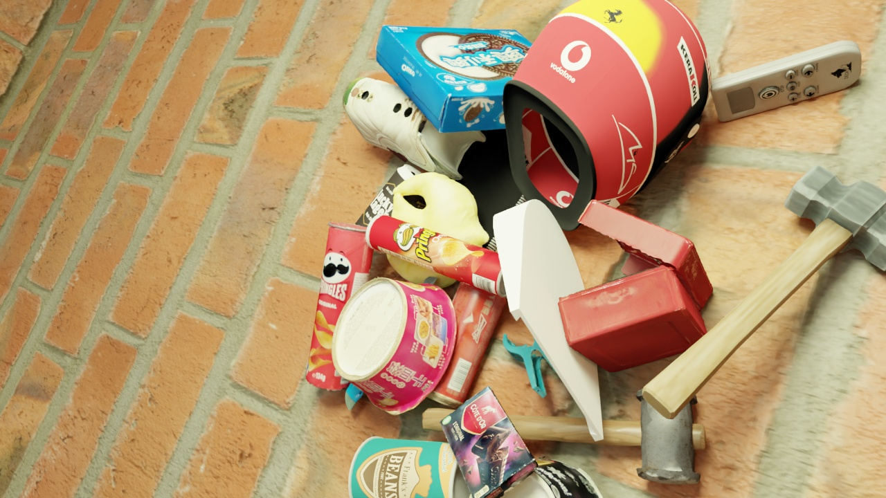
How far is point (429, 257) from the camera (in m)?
0.800
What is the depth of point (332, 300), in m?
0.877
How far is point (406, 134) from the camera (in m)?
0.913
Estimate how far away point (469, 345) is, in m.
0.796
